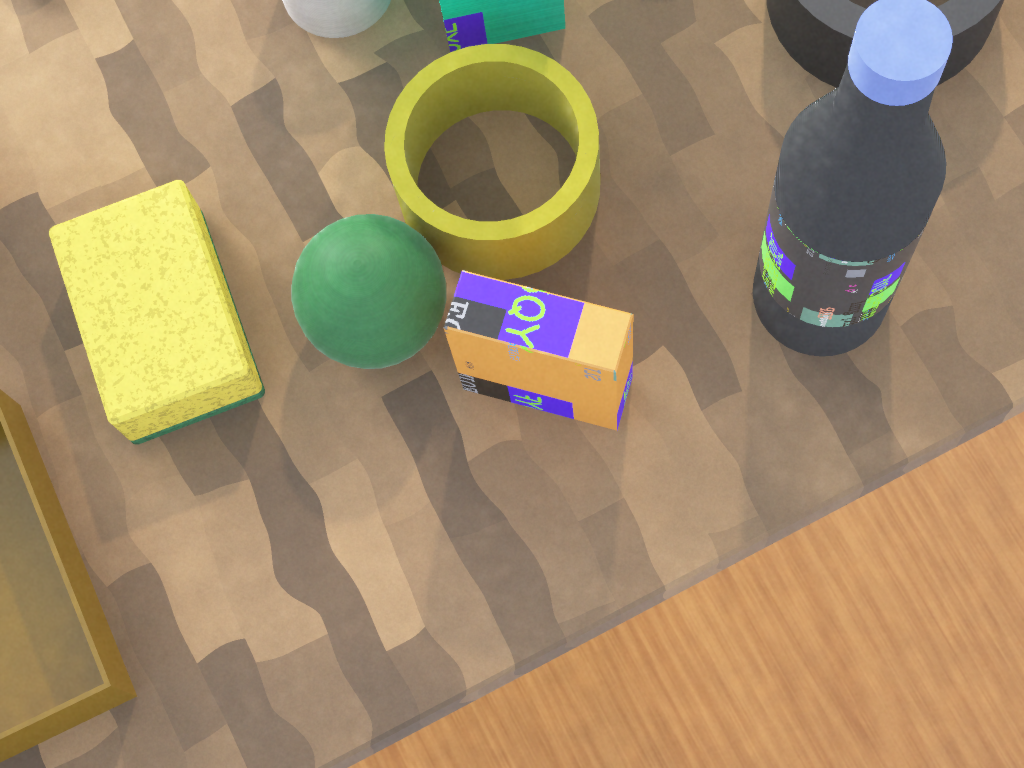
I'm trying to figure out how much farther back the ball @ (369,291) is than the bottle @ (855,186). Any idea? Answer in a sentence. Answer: The ball @ (369,291) sits deeper in the scene than the bottle @ (855,186), by 105 mm.
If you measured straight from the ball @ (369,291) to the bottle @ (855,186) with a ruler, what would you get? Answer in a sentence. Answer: Going straight from the ball @ (369,291) to the bottle @ (855,186) covers 209 mm.
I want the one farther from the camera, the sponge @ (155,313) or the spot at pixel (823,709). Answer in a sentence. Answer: Of the sponge @ (155,313) and the spot at pixel (823,709), the camera is farther from the spot at pixel (823,709).
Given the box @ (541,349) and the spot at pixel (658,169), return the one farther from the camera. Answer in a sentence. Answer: Of the box @ (541,349) and the spot at pixel (658,169), the more remote from the camera is the spot at pixel (658,169).
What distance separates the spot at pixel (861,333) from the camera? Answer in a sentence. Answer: From where the picture was taken, the spot at pixel (861,333) is about 710 mm away.
